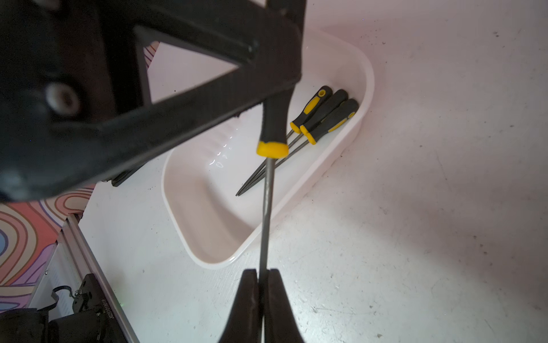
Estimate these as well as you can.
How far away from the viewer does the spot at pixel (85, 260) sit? Roughly 16.1 inches.
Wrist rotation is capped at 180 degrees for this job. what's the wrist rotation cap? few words 180 degrees
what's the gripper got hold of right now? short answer a black and yellow screwdriver
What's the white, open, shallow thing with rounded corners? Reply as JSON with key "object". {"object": "tray"}
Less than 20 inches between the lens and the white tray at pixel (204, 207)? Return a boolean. True
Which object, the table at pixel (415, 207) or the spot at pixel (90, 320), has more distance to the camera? I'd go with the spot at pixel (90, 320).
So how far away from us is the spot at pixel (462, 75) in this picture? Estimated at 7.4 inches.
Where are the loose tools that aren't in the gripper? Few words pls in the white tray
